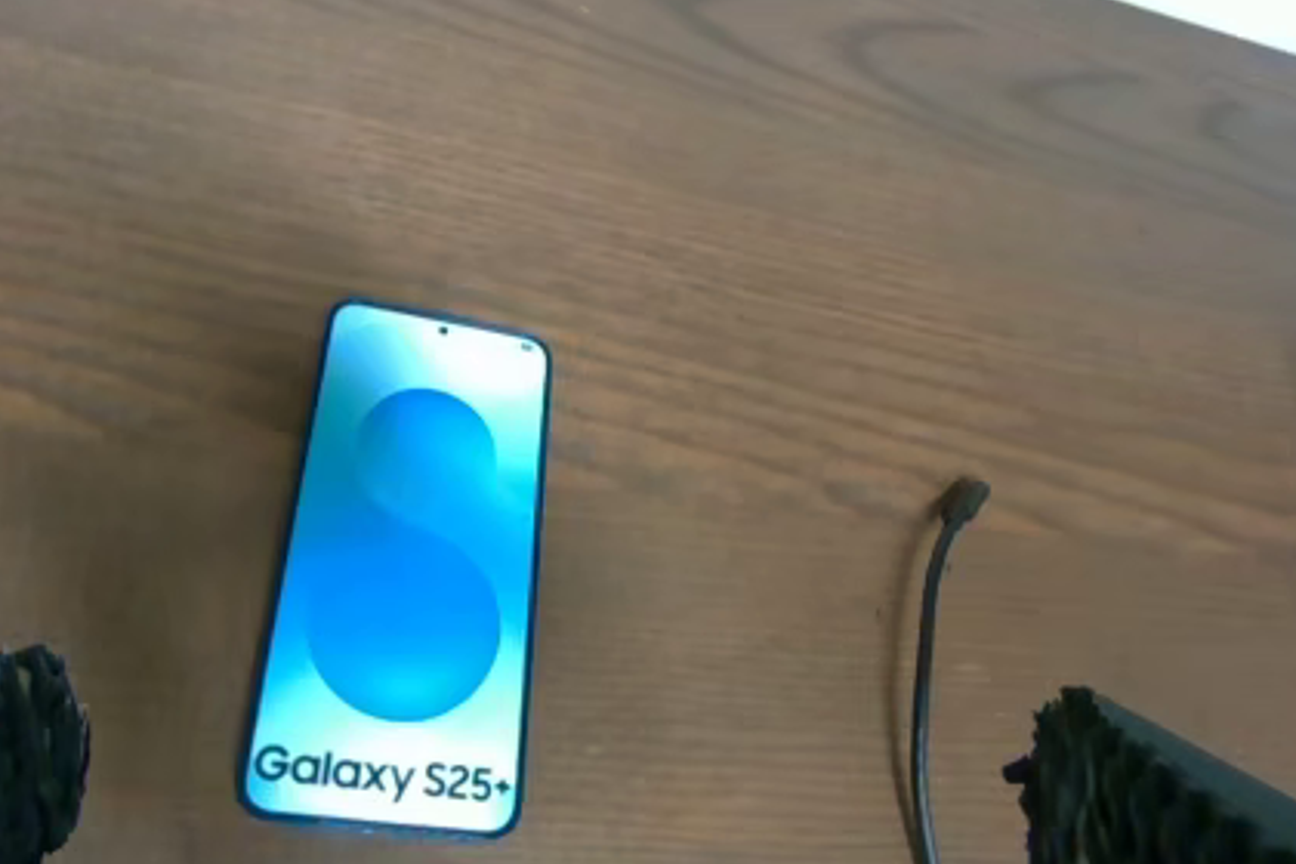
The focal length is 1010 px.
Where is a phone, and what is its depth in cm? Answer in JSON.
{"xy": [384, 748], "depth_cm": 26.7}
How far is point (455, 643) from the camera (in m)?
0.286
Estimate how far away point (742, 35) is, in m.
0.465
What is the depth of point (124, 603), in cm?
27.0
